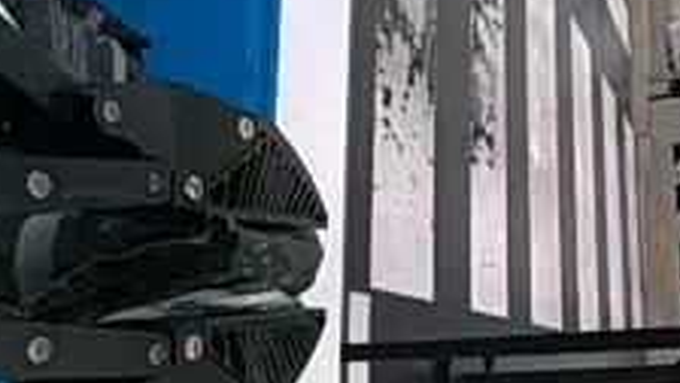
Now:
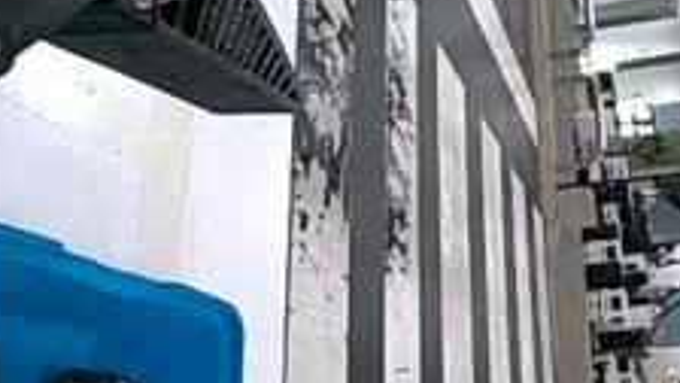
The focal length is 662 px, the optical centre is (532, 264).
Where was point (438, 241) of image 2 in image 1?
[526, 138]
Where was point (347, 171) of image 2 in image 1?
[432, 52]
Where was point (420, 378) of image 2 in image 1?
[507, 275]
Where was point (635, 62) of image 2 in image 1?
out of view
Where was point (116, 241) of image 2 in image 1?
out of view
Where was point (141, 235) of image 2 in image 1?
out of view
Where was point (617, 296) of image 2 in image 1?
out of view
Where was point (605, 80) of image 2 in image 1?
out of view
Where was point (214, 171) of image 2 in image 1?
out of view
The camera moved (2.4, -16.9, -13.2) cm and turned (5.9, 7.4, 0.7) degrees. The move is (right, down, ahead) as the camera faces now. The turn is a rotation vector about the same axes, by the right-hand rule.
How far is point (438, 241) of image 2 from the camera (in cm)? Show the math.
In image 1: (526, 138)
Lens distortion: small
Corrected for the turn = (526, 138) rotated by (-5.9, -7.4, -0.7) degrees = (439, 207)
Disparity in y = 207 - 241 = -34 px
Pixels from centre = 207 - 264 = -57 px
Depth = (focal length * move down - pixels from centre * move ahead) / disparity = (662 * (-16.9) - (-57) * (-13.2)) / (-34) = (-11187.8 - 752.4) / (-34) = -11940.2 / (-34) = 351.2 cm
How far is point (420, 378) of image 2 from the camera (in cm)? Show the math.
In image 1: (507, 275)
Lens distortion: small
Corrected for the turn = (507, 275) rotated by (-5.9, -7.4, -0.7) degrees = (420, 345)
Disparity in y = 345 - 378 = -33 px
Pixels from centre = 345 - 264 = 81 px
Depth = (focal length * move down - pixels from centre * move ahead) / disparity = (662 * (-16.9) - 81 * (-13.2)) / (-33) = (-11187.8 - (-1069.2)) / (-33) = -10118.6 / (-33) = 306.6 cm
